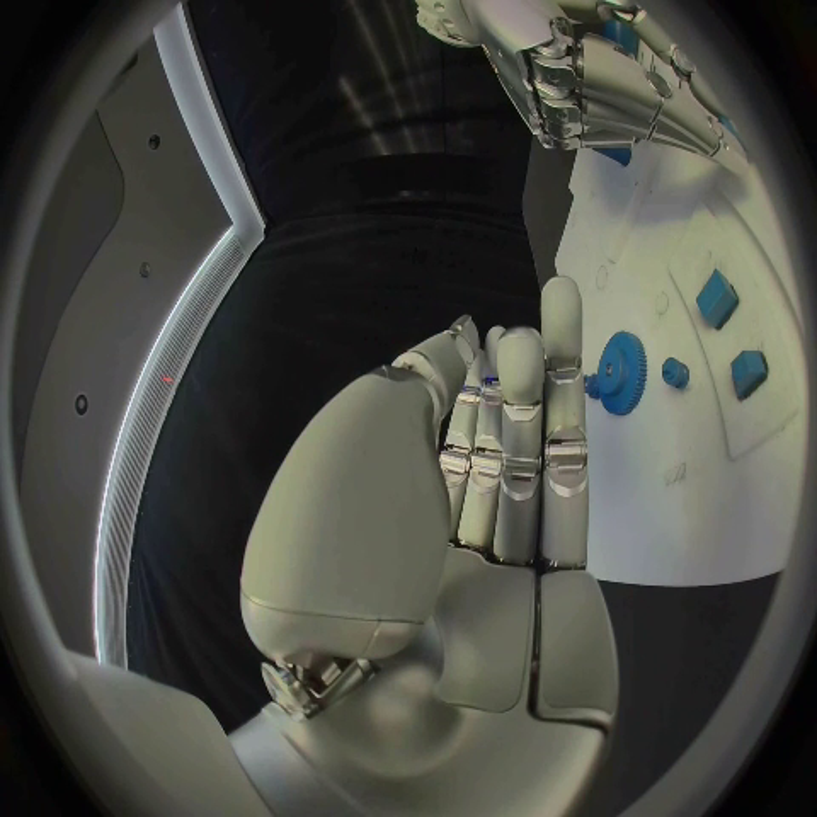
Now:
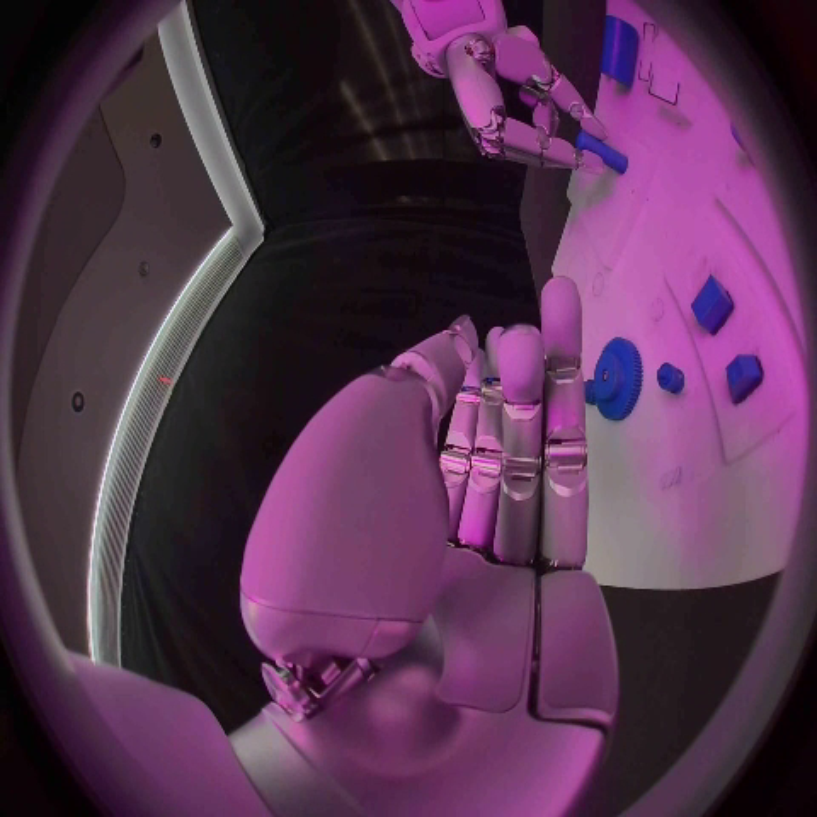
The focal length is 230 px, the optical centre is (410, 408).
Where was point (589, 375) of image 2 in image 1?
[593, 369]
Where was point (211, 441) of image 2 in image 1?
[215, 440]
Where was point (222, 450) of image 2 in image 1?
[225, 448]
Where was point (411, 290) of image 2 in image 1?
[413, 284]
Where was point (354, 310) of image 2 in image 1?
[357, 306]
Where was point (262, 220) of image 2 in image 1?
[263, 217]
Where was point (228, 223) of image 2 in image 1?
[229, 222]
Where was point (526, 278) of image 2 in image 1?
[529, 272]
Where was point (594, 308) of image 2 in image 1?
[598, 302]
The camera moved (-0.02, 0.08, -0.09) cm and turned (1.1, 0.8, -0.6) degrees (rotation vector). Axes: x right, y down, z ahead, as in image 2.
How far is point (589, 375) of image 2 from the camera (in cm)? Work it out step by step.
Same point in image 1: (593, 369)
Lens distortion: too large to triangulate
Estimated depth ≈ 22.1 cm
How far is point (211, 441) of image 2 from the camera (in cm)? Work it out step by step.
Same point in image 1: (215, 440)
Lens distortion: too large to triangulate
Estimated depth ≈ 78.2 cm
